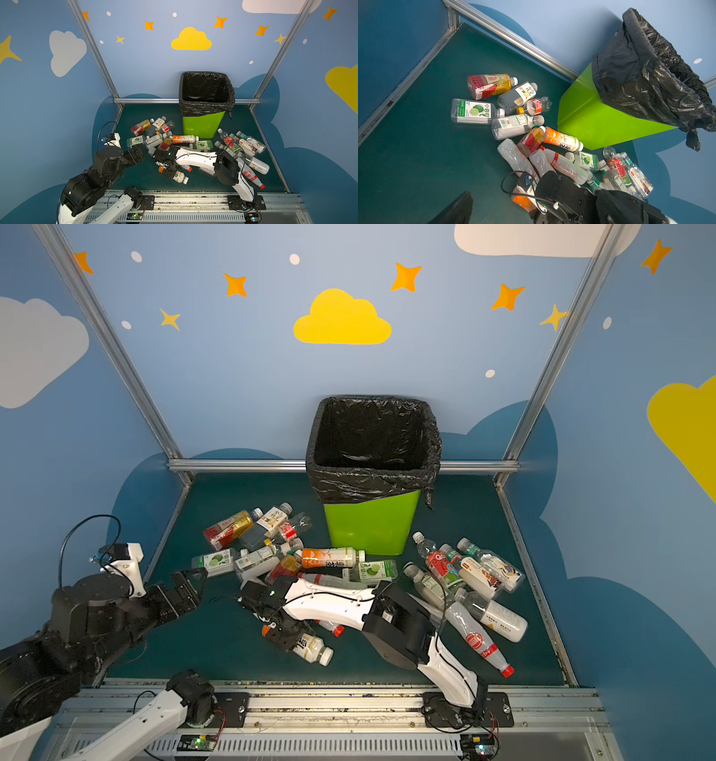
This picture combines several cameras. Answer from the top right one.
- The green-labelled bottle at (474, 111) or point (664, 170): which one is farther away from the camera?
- point (664, 170)
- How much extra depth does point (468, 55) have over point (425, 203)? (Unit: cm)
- roughly 20.6 cm
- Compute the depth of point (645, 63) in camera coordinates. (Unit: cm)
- roughly 26.6 cm
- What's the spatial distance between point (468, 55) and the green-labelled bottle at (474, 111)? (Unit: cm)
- roughly 25.9 cm
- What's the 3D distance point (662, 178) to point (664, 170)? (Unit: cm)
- roughly 4.5 cm
